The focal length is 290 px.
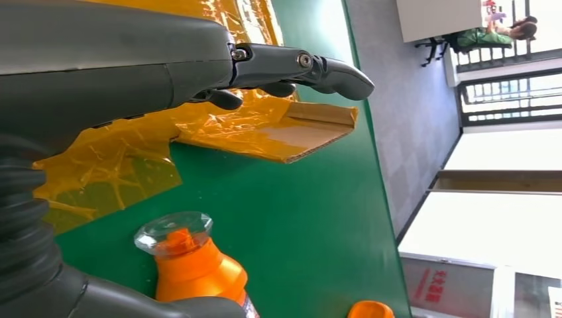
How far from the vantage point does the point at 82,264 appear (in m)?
0.213

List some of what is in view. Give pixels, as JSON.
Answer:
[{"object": "cap", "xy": [175, 232]}]
